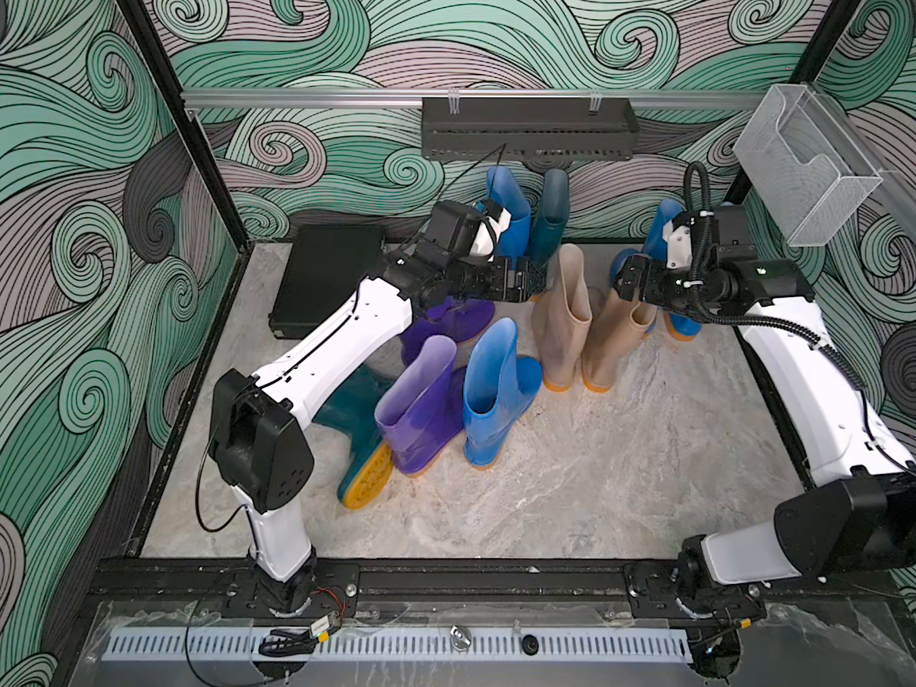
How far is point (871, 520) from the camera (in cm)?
39.8
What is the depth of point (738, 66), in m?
0.942
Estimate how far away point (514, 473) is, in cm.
87.2
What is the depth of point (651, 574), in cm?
76.6
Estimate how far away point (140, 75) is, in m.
0.887
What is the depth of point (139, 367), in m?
0.883
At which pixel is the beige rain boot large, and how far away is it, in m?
(559, 333), 0.815 m
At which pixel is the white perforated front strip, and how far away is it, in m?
(548, 645), 0.710 m
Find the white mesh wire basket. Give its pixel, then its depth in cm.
(802, 160), 80.4 cm
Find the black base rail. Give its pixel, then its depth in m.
(121, 589), 0.759 m
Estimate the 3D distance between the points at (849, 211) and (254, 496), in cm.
95.0
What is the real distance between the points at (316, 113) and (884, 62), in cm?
99.5
